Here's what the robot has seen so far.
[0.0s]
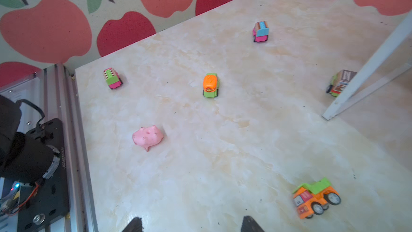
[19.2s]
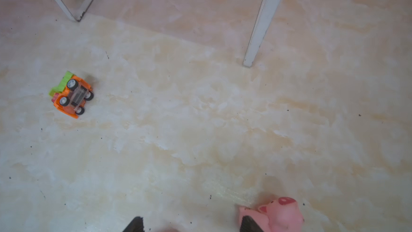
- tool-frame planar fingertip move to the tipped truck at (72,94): left: 0.148 m and up: 0.040 m
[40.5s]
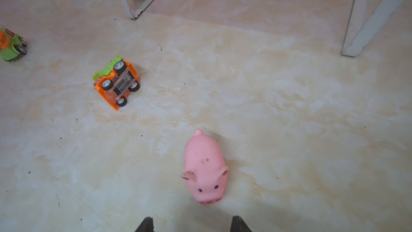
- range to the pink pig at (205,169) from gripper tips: 0.033 m
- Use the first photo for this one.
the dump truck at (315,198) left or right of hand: right
